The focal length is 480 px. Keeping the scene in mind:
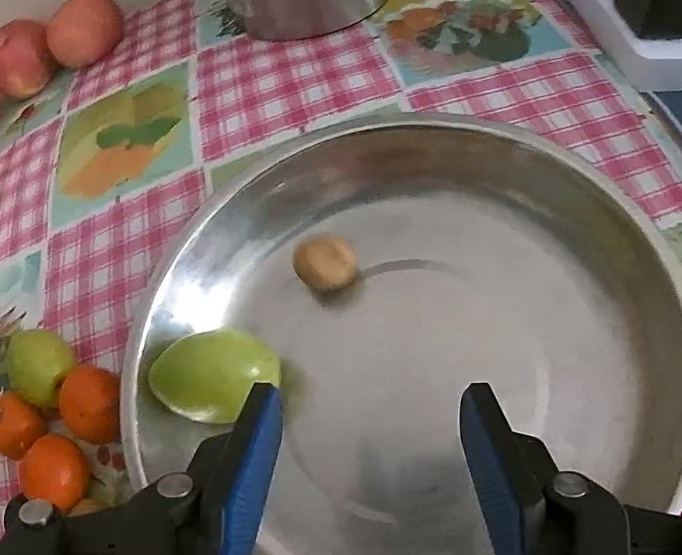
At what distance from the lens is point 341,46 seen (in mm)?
293

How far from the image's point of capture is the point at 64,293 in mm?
256

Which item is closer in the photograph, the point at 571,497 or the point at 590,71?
the point at 571,497

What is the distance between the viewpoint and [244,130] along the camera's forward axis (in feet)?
0.898

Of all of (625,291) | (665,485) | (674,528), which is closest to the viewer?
(674,528)

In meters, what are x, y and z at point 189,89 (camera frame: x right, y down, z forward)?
(-0.108, -0.131, 0.305)

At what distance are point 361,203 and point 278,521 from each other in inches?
5.95

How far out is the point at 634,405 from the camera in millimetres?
162

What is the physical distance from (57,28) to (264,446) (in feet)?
1.352

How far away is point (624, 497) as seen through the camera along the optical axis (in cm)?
14.5

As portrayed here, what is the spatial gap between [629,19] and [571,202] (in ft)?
0.466

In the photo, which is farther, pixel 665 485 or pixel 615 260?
pixel 615 260

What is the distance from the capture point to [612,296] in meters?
0.181

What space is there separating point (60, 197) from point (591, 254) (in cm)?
32.7

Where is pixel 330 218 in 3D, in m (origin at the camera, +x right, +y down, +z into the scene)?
(-0.005, -0.029, 0.231)

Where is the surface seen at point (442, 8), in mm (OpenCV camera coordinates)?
(69, -190, 293)

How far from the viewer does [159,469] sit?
17.5 centimetres

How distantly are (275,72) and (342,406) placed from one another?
21.7 centimetres

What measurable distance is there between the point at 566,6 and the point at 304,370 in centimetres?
30.0

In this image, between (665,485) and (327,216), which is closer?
(665,485)

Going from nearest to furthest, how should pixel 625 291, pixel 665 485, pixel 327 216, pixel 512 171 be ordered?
pixel 665 485 → pixel 625 291 → pixel 512 171 → pixel 327 216

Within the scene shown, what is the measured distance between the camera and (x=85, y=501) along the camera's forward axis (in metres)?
0.182

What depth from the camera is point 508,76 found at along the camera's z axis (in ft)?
0.829
